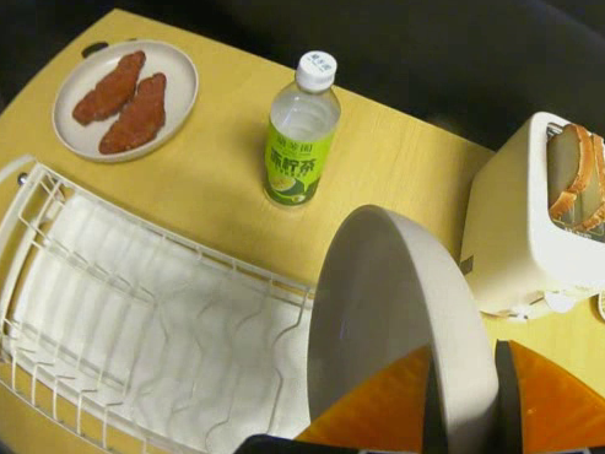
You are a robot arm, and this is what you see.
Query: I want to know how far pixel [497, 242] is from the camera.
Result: 33.6 centimetres.
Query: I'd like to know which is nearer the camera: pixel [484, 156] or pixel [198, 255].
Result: Pixel [198, 255].
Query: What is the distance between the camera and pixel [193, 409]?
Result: 33.2 centimetres.
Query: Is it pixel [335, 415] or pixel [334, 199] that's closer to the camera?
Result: Pixel [335, 415].
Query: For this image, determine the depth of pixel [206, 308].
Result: 37.4 centimetres.
